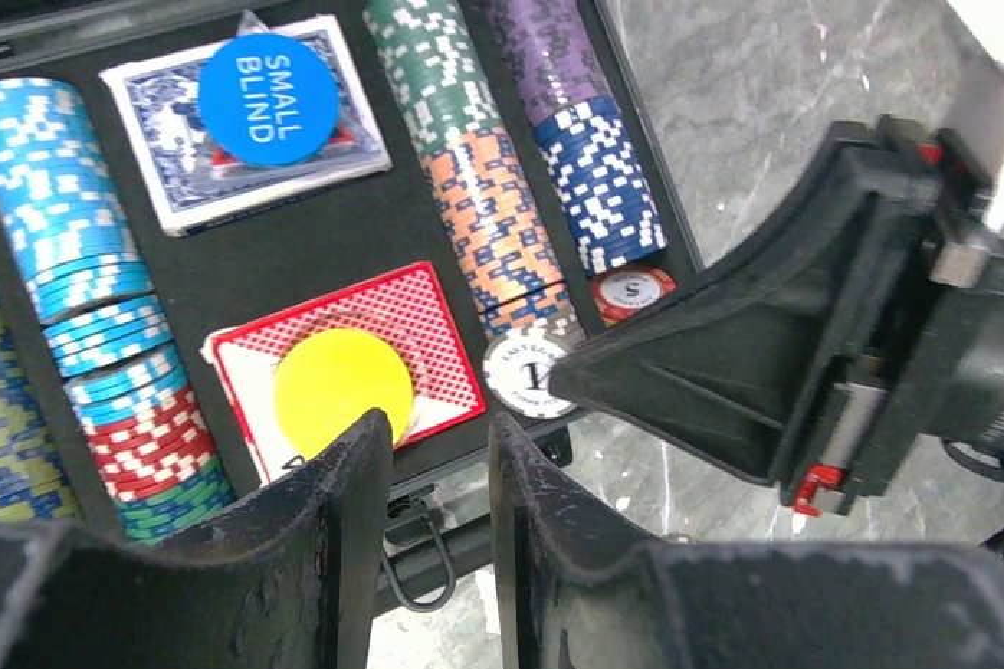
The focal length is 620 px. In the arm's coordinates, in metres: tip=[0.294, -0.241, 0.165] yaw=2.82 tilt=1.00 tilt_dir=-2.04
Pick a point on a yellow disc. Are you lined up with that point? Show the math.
Yellow disc: pixel (341, 374)
Going straight down, the gripper lands at: (393, 416)
Gap right in the picture ≈ -0.022 m
Gap up in the picture ≈ 0.015 m
Picture right, in the arm's axes = (cos(yaw), sin(yaw)) = (cos(2.82), sin(2.82)) = (-0.949, 0.316)
Picture up, in the arm's axes = (-sin(yaw), cos(yaw)) = (-0.316, -0.949)
Move = gap right × picture right + gap up × picture up = -0.022 × (-0.949, 0.316) + 0.015 × (-0.316, -0.949) = (0.016, -0.021) m
Goal = tip + move = (0.294, -0.241) + (0.016, -0.021) = (0.310, -0.262) m
Length of the move = √(0.016² + (-0.021)²) = 0.026 m
Lined up (within 0.02 m)? 0.026 ≥ 0.02, so no
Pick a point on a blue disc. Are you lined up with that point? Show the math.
Blue disc: pixel (269, 92)
Going straight down, the gripper lands at: (393, 416)
Gap right in the picture ≈ -0.050 m
Gap up in the picture ≈ 0.116 m
Picture right, in the arm's axes = (cos(yaw), sin(yaw)) = (cos(2.82), sin(2.82)) = (-0.949, 0.316)
Picture up, in the arm's axes = (-sin(yaw), cos(yaw)) = (-0.316, -0.949)
Move = gap right × picture right + gap up × picture up = -0.050 × (-0.949, 0.316) + 0.116 × (-0.316, -0.949) = (0.011, -0.126) m
Goal = tip + move = (0.294, -0.241) + (0.011, -0.126) = (0.305, -0.367) m
Length of the move = √(0.011² + (-0.126)²) = 0.126 m
Lined up (within 0.02 m)? 0.126 ≥ 0.02, so no
